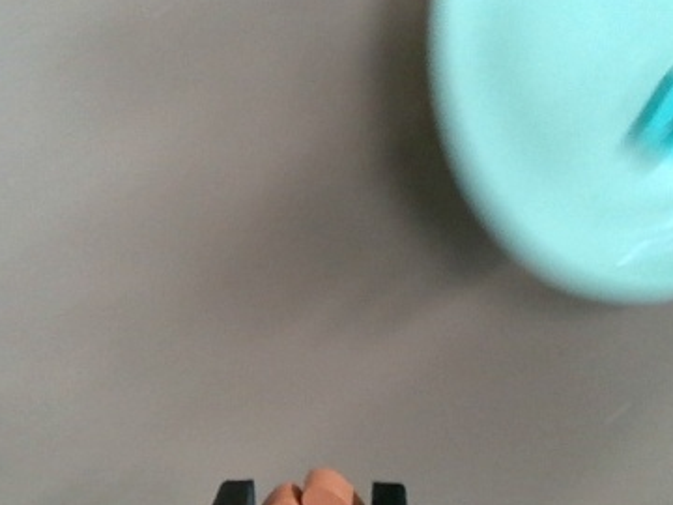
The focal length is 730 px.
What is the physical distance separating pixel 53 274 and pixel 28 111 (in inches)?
2.08

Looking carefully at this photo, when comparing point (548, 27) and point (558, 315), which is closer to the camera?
point (548, 27)

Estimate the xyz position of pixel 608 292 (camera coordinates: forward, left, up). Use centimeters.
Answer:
(27.3, -10.4, -1.5)

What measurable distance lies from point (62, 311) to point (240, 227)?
0.065m

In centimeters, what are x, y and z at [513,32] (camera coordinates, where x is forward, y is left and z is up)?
(24.8, -6.1, 7.6)

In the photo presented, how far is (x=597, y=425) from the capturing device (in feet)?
1.047

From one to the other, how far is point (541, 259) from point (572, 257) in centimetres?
1.7

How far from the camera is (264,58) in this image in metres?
0.238

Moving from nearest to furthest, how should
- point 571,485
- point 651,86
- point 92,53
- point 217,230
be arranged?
1. point 92,53
2. point 217,230
3. point 651,86
4. point 571,485

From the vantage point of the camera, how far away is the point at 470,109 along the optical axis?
242 mm

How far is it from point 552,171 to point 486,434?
115 millimetres

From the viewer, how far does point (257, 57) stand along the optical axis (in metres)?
0.238

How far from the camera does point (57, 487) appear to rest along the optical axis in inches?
10.29

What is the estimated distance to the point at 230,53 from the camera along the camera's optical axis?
0.235 m

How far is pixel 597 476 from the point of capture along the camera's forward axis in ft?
1.075

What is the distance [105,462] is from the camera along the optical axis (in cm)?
26.4

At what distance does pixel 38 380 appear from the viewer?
0.249m

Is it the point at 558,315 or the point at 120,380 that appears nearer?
the point at 120,380

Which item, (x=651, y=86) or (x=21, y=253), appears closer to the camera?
(x=21, y=253)

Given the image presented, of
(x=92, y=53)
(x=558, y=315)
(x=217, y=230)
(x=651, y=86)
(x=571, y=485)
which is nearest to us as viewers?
(x=92, y=53)

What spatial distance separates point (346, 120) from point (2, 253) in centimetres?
12.1

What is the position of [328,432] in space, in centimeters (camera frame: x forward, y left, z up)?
(28.4, 0.3, -7.1)

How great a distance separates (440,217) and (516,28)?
0.236 feet
